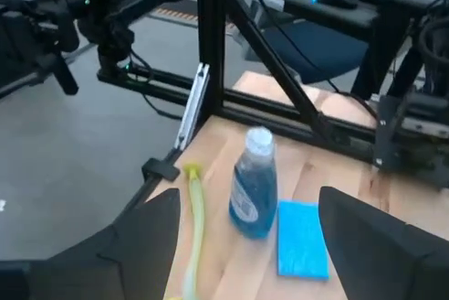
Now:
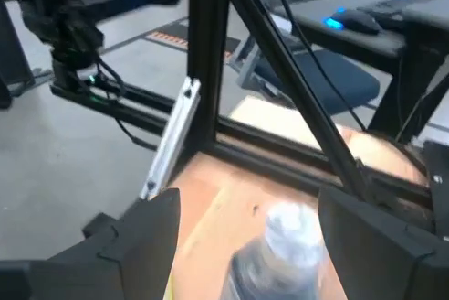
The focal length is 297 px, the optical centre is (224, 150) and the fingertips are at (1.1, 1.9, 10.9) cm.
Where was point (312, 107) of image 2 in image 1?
[285, 78]
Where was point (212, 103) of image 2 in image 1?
[218, 80]
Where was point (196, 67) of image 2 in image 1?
[205, 54]
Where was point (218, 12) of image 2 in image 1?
[218, 9]
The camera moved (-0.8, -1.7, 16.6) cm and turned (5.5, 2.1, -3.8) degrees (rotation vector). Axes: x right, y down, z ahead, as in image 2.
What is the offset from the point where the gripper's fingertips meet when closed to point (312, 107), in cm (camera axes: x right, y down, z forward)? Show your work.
In image 1: (285, 78)
Lens distortion: small
Without the rotation = (285, 78) rotated by (-5.5, -2.1, 3.8) degrees = (276, 112)
Parallax in x = 276 - 312 = -36 px
Pixels from centre = 276 - 224 = 52 px
Depth = (focal length × move right - pixels from centre × move ahead) / parallax = (297 × (-0.8) - 52 × 16.6) / (-36) = (-237.6 - 863.2) / (-36) = -1100.8 / (-36) = 30.6 cm
Right of the camera = (x - centre x) × depth / focal length = (312 - 224) × 30.6 / 297 = 9.1 cm
Down from the camera = (y - centre y) × depth / focal length = (107 - 150) × 30.6 / 297 = -4.4 cm
Offset = (right, down, depth) - fingertips = (9.1, -4.4, 30.6) - (1.1, 1.9, 10.9) = (8.0, -6.3, 19.7) cm
Between the fingers? no
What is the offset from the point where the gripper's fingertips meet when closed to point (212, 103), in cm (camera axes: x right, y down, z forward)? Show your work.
In image 1: (218, 80)
Lens distortion: small
Without the rotation = (218, 80) rotated by (-5.5, -2.1, 3.8) degrees = (211, 109)
Parallax in y = 109 - 103 = 6 px, too small to triangulate
Depth ≈ 36.6 cm
Right of the camera = (x - centre x) × depth / focal length = (212 - 224) × 36.6 / 297 = -1.5 cm
Down from the camera = (y - centre y) × depth / focal length = (103 - 150) × 36.6 / 297 = -5.8 cm
Offset = (right, down, depth) - fingertips = (-1.5, -5.8, 36.6) - (1.1, 1.9, 10.9) = (-2.6, -7.7, 25.7) cm
Between the fingers? no
